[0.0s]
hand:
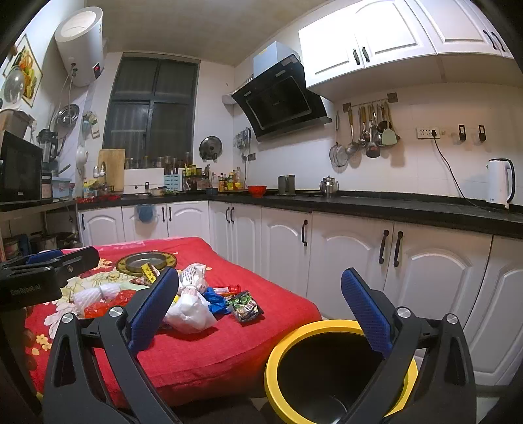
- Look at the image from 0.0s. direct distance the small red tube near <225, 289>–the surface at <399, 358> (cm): 39.1
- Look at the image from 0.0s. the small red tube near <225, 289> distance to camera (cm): 39.7
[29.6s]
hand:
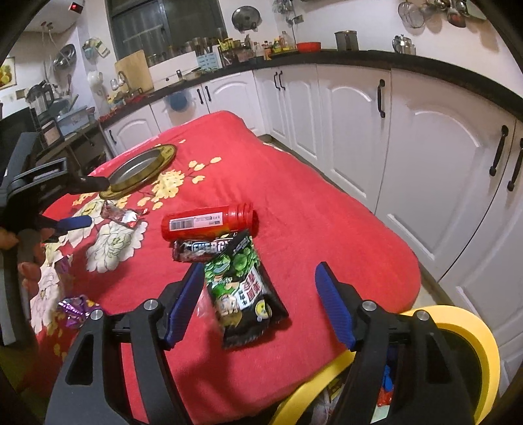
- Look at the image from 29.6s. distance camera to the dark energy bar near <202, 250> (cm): 16.8
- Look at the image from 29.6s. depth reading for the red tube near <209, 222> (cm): 17.9
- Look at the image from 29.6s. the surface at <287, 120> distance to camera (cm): 118.5
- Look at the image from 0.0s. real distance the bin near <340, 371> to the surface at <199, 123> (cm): 266.2
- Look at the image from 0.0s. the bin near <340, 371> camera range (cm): 34.3
